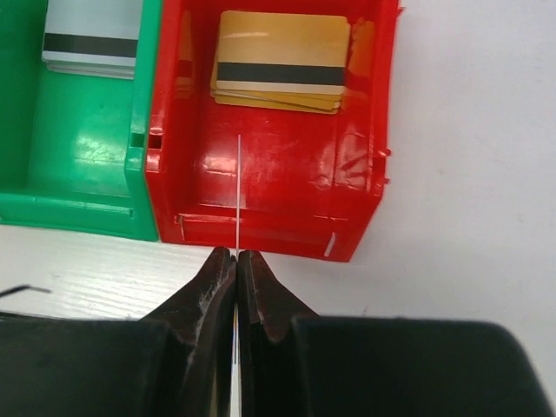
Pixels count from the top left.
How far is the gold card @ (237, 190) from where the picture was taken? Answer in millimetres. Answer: 258 mm
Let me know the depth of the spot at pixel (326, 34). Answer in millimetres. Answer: 249 mm
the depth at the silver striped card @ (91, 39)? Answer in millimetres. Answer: 239 mm
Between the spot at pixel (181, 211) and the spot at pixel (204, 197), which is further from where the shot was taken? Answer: the spot at pixel (204, 197)
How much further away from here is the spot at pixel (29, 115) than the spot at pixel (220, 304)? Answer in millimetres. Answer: 160 mm
